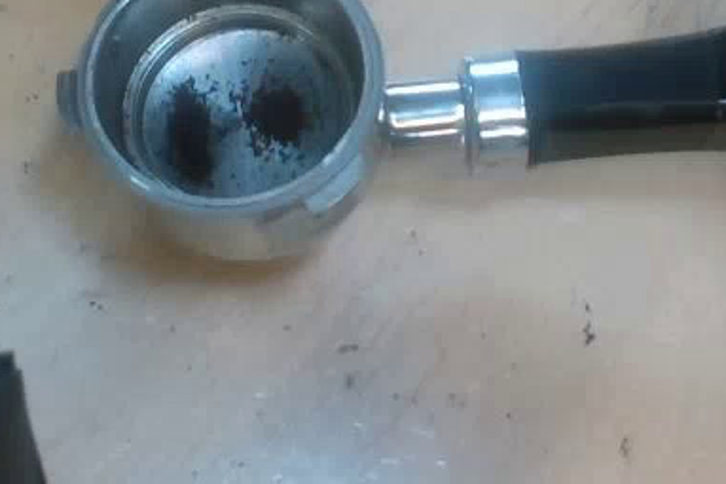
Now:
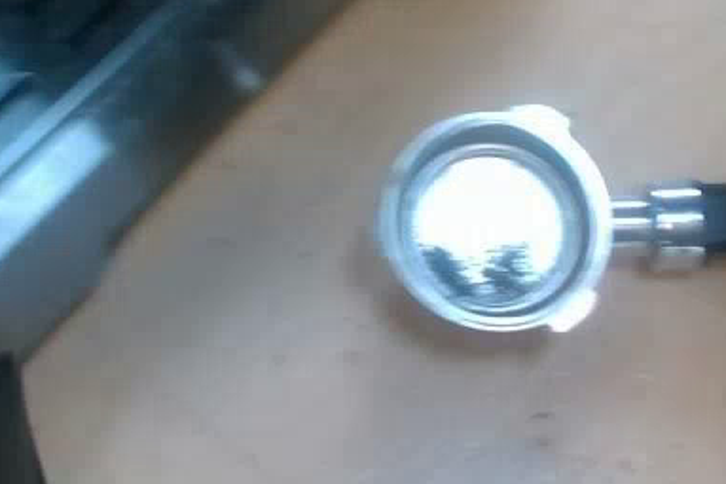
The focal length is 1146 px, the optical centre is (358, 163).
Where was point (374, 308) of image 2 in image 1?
[123, 230]
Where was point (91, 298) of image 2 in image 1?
out of view
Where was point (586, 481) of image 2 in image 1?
[406, 426]
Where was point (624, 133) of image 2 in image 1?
[430, 0]
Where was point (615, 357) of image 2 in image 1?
[433, 270]
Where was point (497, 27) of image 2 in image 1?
out of view
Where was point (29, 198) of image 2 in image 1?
out of view
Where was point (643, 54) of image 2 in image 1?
out of view
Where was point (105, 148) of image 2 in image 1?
out of view
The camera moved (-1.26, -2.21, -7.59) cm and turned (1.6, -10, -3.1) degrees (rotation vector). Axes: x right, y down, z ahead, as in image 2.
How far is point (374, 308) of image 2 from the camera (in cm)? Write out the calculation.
Same point in image 1: (123, 230)
Lens distortion: small
With the camera's turn undone = (123, 230) rotated by (-1.6, 10, 3.1) degrees = (322, 253)
Disparity in y = 253 - 308 = -55 px
Pixels from centre = 253 - 163 = 90 px
Depth = (focal length * move down - pixels from centre * move ahead) / disparity = (1146 * (-2.21) - 90 * (-7.59)) / (-55) = (-2532.66 - (-683.1)) / (-55) = -1849.56 / (-55) = 33.6 cm
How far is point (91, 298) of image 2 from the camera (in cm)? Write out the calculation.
Same point in image 1: out of view, so can't triangulate
Depth by eye ~ 33.5 cm
